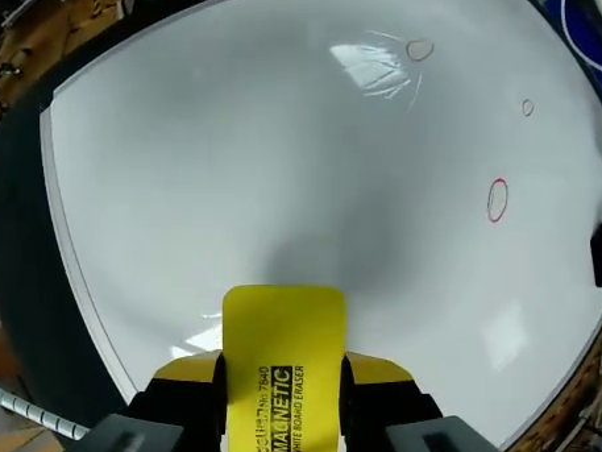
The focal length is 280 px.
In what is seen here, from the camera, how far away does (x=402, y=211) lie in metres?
0.19

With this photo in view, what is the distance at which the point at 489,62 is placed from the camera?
8.92 inches

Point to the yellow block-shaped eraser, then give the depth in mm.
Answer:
(283,323), 98 mm

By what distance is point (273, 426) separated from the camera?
8.6 centimetres

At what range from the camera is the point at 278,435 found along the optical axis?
0.280 feet

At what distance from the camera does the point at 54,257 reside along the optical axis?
0.17 m

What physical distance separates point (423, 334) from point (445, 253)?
0.203ft

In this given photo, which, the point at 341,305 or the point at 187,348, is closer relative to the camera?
the point at 341,305

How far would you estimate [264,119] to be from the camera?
194mm

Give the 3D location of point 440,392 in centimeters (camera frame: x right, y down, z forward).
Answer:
(11.5, 13.1, 17.4)

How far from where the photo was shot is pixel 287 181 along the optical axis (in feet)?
0.62

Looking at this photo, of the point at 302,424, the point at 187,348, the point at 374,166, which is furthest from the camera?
the point at 374,166

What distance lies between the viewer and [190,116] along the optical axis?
0.627ft

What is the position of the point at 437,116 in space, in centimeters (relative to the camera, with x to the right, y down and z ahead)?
(11.9, -9.4, 20.6)

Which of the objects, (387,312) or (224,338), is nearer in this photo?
(224,338)

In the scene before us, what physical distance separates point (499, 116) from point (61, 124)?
0.44m

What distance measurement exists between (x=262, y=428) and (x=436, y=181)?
19.9 cm

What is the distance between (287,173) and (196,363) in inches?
5.39
